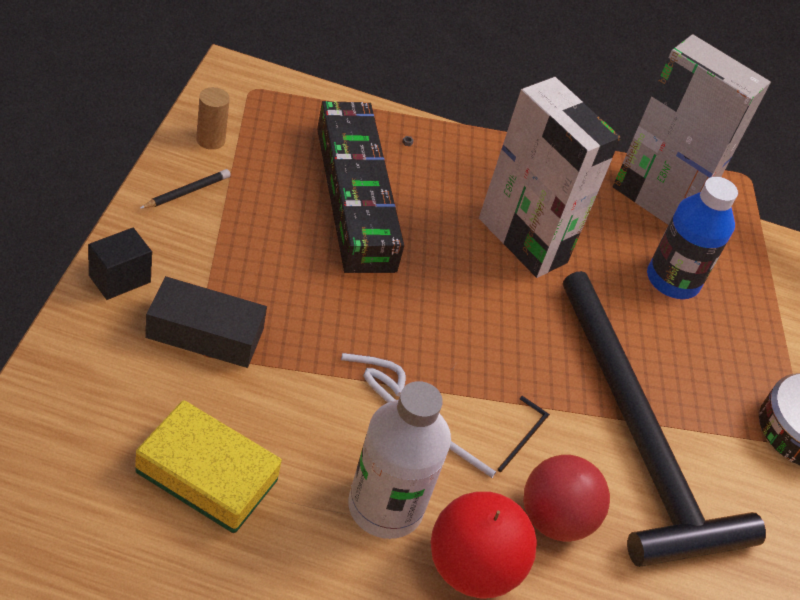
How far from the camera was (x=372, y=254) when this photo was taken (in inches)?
42.62

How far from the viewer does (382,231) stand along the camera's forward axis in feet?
3.564

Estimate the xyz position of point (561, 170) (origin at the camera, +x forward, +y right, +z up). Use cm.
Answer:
(105.2, 14.0, 11.2)

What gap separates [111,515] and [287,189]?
383 millimetres

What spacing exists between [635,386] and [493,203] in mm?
228

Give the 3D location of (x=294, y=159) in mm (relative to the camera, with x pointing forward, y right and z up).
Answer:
(1182, -103, 137)

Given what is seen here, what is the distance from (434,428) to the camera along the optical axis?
85.3cm

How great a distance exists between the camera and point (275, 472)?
922mm

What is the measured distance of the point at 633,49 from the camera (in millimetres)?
2614

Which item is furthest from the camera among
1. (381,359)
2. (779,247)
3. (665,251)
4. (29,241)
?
(29,241)

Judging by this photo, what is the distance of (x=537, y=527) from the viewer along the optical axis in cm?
93.2

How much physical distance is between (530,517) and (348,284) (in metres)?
0.280

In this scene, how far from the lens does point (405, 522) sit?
913 millimetres

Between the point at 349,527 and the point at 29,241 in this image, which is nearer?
the point at 349,527

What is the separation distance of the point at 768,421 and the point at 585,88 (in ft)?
5.060

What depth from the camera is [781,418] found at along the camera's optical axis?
103.4 centimetres

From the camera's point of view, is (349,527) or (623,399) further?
(623,399)
